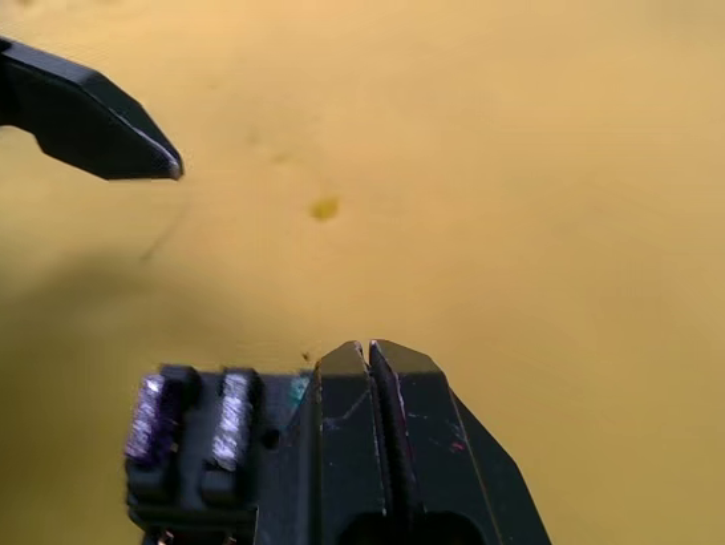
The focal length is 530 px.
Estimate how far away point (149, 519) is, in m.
0.116
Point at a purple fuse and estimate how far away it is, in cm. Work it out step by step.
Pixel: (149, 441)
Edges: (143, 465), (164, 381)
Size in pixels = √((164 − 143)² + (465 − 381)²) = 87 px
Actual size ≈ 2.0 cm
Depth = focal length × actual size / size in pixels = 530 × 2.0 / 87 = 12.2 cm
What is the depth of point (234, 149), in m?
0.220
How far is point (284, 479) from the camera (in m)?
0.065
